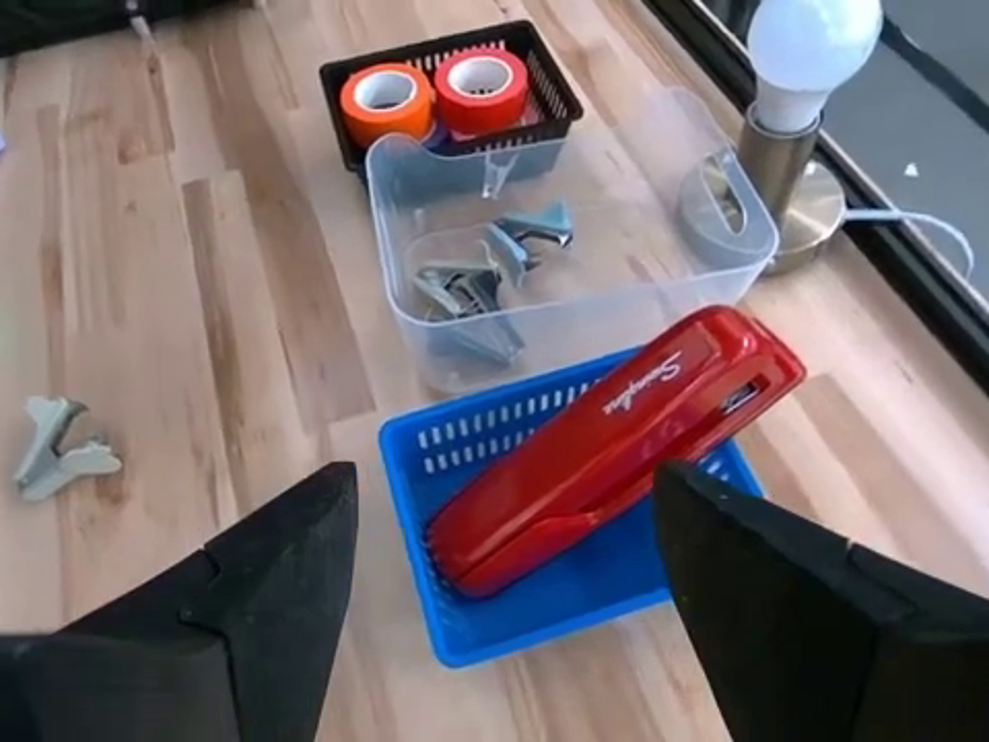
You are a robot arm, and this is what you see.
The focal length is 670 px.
Tell me: right or left, which direction moves the gripper away from the orange roll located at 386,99?
(1) left
(2) right
Answer: (2)
Okay, so there's the orange roll. Is the white bulb closer to the camera than that, or farther?
(1) farther
(2) closer
Answer: (2)
In the camera view, which way is the orange roll from the blue basket located at 606,580: left or right?
(1) left
(2) right
Answer: (1)
Select left or right: where is the white bulb relative to the gripper in the picture?
(1) left
(2) right
Answer: (2)
Pretend the robot grabs the red stapler and brings it to the orange roll. Does the gripper carry it left or right in the frame?
(1) right
(2) left
Answer: (2)
Suppose the orange roll doesn't move. Would the red stapler have to travel farther from the camera or closer to the camera to reach it?
(1) closer
(2) farther
Answer: (2)
